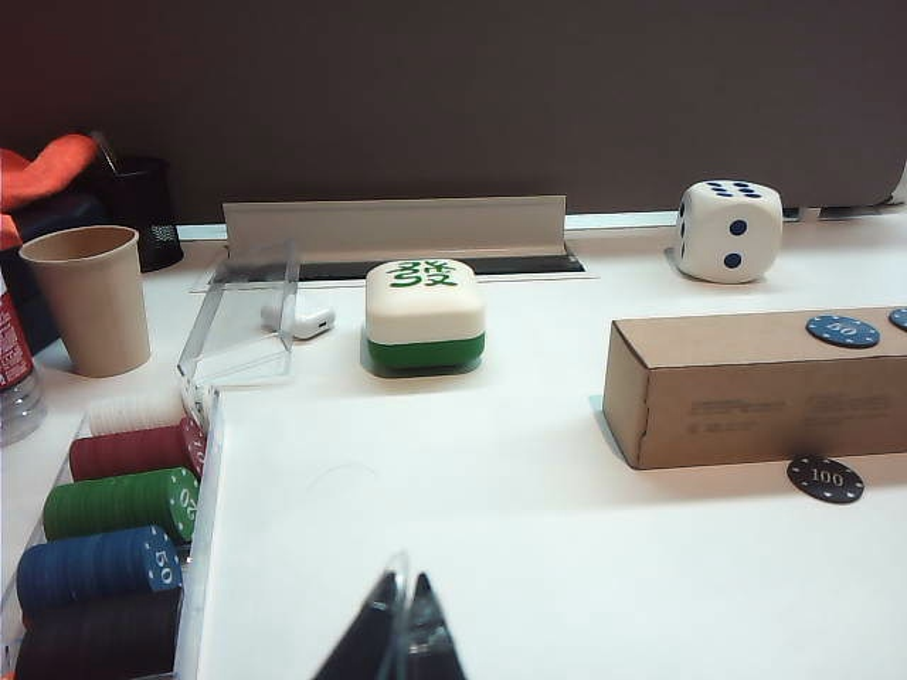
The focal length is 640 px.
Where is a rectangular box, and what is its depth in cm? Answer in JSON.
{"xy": [750, 398], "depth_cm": 36.1}
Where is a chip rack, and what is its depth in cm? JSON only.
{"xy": [121, 558], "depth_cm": 26.4}
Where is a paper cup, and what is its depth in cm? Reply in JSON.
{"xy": [88, 299], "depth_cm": 44.8}
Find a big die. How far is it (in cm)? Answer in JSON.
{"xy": [730, 228], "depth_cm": 60.2}
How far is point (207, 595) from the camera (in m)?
0.299
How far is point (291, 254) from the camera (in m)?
0.656
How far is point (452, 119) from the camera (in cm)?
69.6
